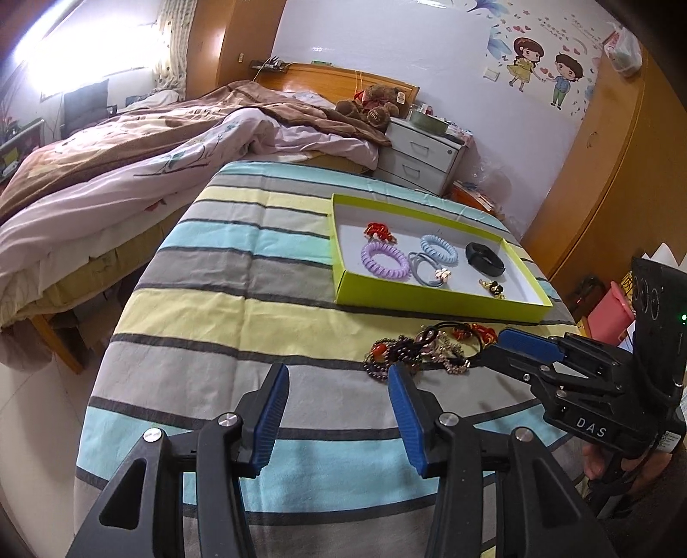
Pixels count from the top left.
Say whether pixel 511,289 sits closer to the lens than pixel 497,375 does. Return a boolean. False
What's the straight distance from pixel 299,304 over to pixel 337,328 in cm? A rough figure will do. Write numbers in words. Three centimetres.
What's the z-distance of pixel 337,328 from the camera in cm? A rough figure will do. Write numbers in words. Twenty centimetres.
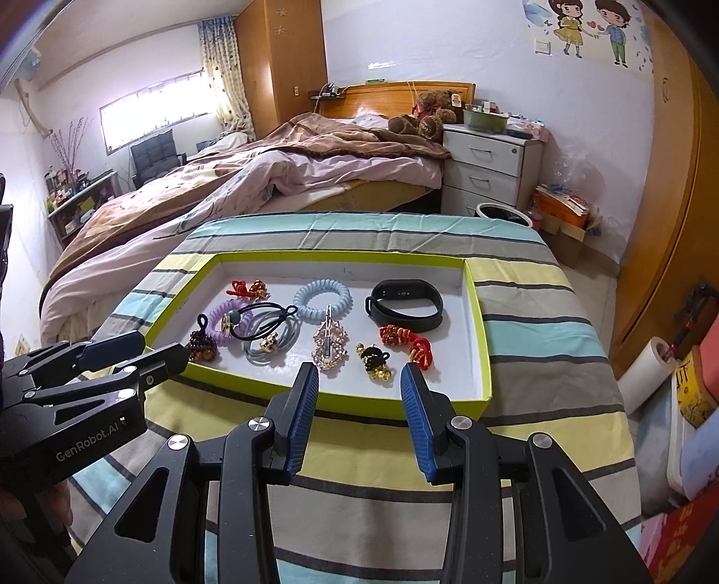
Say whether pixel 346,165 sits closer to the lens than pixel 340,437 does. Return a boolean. False
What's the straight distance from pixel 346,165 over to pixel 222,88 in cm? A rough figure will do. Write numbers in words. Two hundred thirty-three centimetres.
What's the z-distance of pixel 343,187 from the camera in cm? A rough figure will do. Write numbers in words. Ninety-three centimetres.
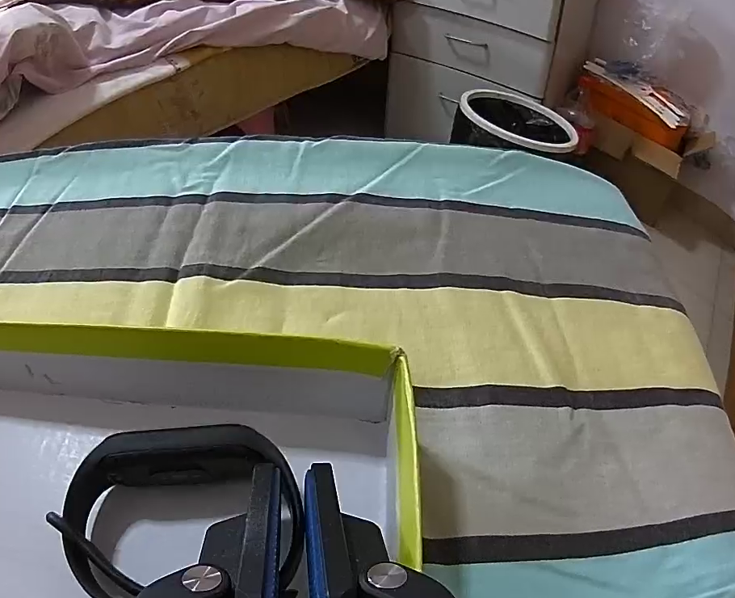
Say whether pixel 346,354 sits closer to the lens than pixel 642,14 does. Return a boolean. True
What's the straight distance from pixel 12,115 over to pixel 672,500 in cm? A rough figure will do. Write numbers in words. Eighty-two centimetres.
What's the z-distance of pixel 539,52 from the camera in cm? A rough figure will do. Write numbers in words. Ninety-one centimetres.
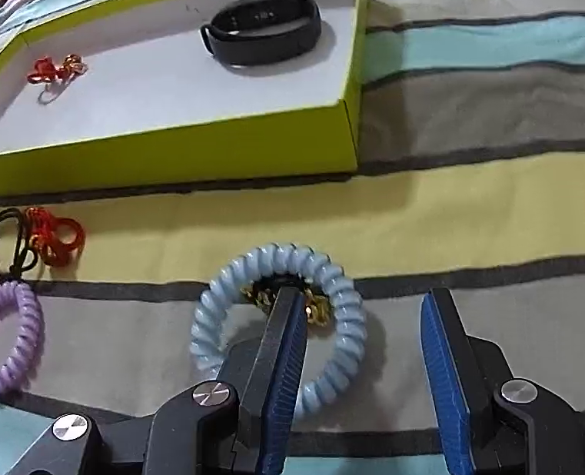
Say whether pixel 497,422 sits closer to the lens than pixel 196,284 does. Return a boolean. True
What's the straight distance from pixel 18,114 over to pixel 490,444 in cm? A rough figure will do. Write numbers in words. Thirty-four centimetres.
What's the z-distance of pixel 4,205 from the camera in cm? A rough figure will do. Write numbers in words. Twenty-three centimetres.
